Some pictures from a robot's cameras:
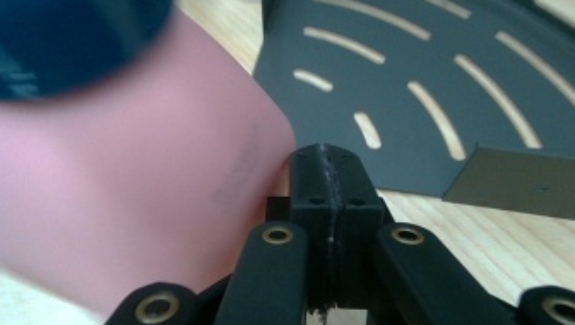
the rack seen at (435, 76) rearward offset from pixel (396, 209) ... 50 millimeters
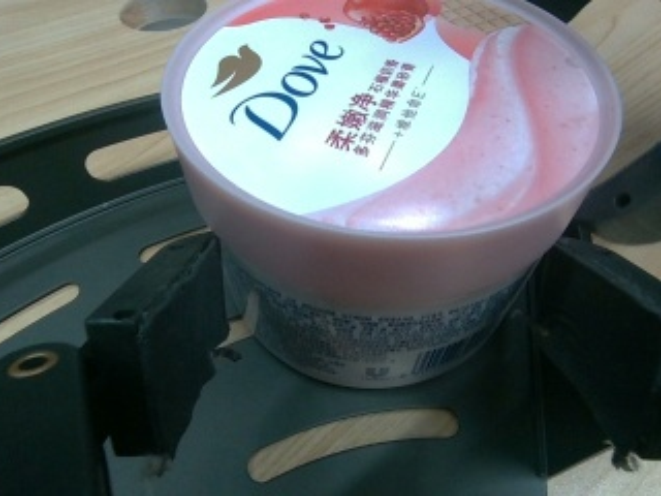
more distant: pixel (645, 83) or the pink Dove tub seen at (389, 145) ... pixel (645, 83)
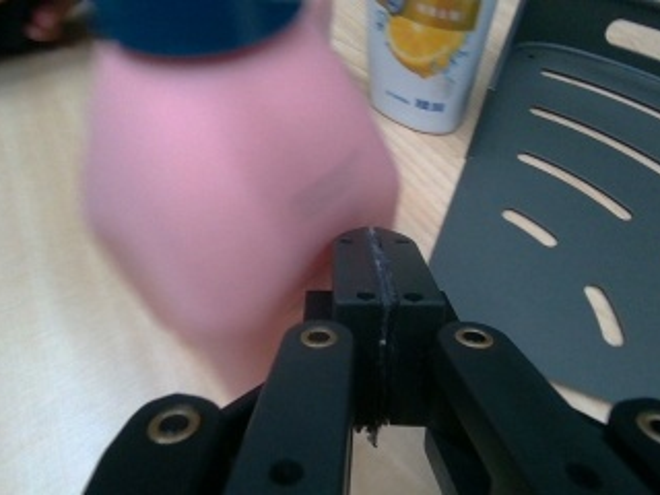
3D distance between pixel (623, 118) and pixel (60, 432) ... 292 millimeters
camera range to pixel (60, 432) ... 143 millimeters
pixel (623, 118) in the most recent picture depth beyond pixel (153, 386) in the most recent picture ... 88 millimeters
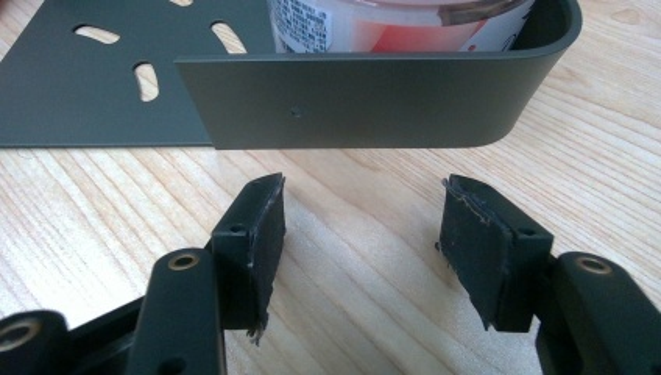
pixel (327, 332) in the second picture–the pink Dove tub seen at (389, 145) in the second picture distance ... 36 millimeters
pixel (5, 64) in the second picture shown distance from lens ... 231 millimeters
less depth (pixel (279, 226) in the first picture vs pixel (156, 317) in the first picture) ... pixel (156, 317) in the first picture
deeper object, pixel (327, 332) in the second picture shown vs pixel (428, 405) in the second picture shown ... pixel (428, 405) in the second picture shown
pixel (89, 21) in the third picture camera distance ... 305 millimeters
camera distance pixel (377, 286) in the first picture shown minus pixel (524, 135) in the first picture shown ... -116 millimeters
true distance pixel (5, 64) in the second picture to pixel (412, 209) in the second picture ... 258 millimeters
